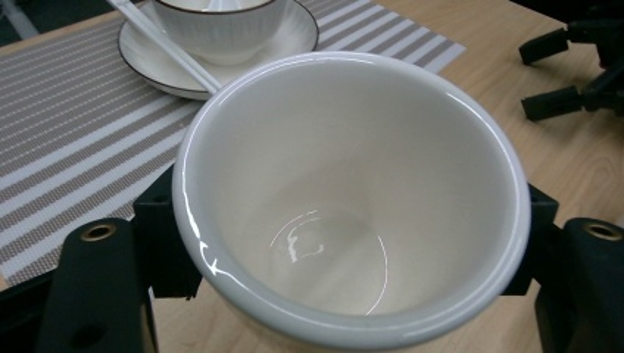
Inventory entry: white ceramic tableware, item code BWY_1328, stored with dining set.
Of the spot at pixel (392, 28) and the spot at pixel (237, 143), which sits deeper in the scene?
Looks like the spot at pixel (392, 28).
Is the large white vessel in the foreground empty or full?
The large white vessel is empty.
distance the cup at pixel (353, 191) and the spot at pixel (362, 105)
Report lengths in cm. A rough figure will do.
4 centimeters or so.
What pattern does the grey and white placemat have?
Striped
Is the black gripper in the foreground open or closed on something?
Closed on a cup
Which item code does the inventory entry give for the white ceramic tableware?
The item code given is BWY_1328.
